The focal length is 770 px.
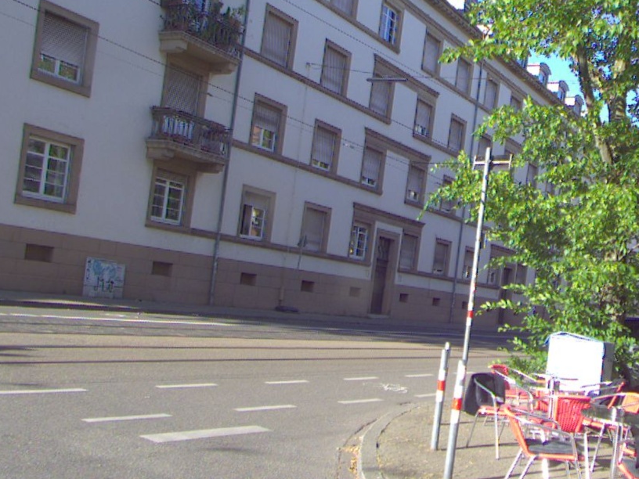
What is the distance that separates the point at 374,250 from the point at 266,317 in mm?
9669

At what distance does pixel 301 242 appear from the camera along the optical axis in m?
30.9

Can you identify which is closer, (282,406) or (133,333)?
(282,406)

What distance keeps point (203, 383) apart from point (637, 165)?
20.4 feet

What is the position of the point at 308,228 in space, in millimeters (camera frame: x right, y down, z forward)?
(-345, -416, 31889)

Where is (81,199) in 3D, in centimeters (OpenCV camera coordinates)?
(-664, -103, 2350)

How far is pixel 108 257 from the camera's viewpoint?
24286 mm

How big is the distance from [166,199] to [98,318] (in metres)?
7.73

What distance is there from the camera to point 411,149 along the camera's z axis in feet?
122

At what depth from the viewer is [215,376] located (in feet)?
37.6

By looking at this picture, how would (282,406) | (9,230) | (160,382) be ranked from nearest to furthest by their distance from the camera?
(282,406) < (160,382) < (9,230)

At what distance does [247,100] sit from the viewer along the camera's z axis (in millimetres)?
28393

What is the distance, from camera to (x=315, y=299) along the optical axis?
32209 millimetres

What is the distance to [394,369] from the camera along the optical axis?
1531cm

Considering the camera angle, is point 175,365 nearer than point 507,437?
No

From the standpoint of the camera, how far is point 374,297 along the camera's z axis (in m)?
36.3

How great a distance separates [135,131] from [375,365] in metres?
12.6

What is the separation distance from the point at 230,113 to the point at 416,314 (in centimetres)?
1555

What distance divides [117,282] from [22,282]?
112 inches

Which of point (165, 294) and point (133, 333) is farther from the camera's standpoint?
point (165, 294)

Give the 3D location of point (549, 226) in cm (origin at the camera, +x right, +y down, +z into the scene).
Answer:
(327, -19, 1070)

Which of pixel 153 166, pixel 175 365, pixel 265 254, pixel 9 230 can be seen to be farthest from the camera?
pixel 265 254

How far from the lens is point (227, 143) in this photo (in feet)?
89.9
